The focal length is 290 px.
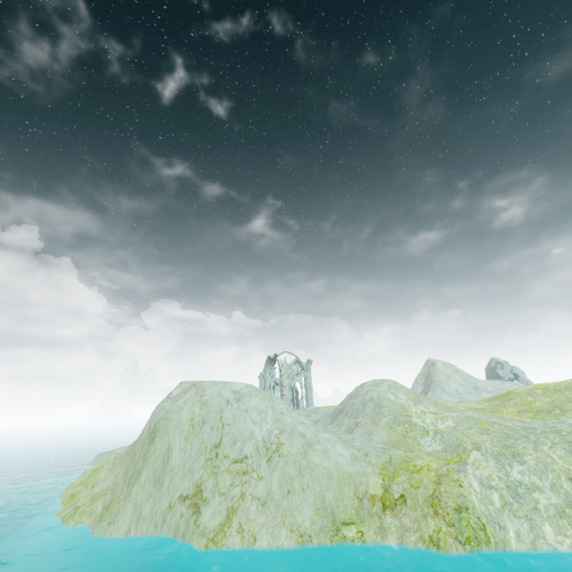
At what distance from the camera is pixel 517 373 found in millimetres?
62719

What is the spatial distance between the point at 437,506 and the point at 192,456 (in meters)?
14.4

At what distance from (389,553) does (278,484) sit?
631cm

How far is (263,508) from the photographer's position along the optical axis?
15836 mm

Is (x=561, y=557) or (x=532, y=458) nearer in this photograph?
(x=561, y=557)

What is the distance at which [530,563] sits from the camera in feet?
39.3

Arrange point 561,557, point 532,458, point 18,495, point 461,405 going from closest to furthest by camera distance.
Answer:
point 561,557 < point 532,458 < point 461,405 < point 18,495

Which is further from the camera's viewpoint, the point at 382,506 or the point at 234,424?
the point at 234,424

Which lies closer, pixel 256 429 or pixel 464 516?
pixel 464 516

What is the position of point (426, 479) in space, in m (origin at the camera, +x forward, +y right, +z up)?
(15.70, 7.73, -10.62)

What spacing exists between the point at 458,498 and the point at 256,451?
37.0ft

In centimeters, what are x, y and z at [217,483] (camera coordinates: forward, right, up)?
(1717, -411, -1189)

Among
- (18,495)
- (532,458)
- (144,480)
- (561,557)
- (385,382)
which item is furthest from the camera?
(18,495)

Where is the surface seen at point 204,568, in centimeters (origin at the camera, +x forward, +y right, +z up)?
(1334, -381, -1319)

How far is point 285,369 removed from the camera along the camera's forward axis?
4850cm

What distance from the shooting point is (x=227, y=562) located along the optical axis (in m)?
13.5

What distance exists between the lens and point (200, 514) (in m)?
15.9

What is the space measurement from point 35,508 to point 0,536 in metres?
8.43

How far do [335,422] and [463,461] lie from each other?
11.1 m

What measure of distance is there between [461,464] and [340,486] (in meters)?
6.99

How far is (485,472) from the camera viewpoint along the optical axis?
50.3 ft

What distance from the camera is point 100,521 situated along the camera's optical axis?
1744 centimetres

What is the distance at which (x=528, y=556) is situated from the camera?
12172 mm
